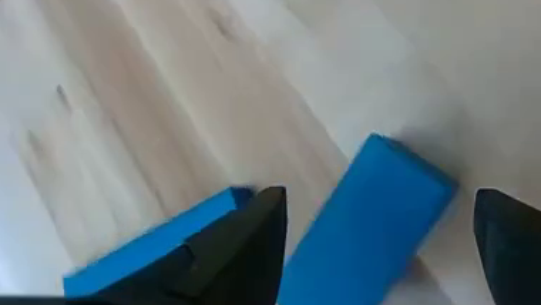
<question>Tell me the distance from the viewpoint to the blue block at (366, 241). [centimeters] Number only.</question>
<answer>13.2</answer>
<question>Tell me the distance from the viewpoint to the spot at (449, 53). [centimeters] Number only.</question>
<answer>14.9</answer>
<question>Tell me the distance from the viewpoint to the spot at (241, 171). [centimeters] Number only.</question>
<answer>18.6</answer>
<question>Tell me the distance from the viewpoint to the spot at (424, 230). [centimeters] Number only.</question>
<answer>12.5</answer>
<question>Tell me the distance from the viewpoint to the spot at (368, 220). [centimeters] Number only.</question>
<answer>13.2</answer>
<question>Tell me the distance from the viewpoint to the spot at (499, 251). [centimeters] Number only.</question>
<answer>8.7</answer>
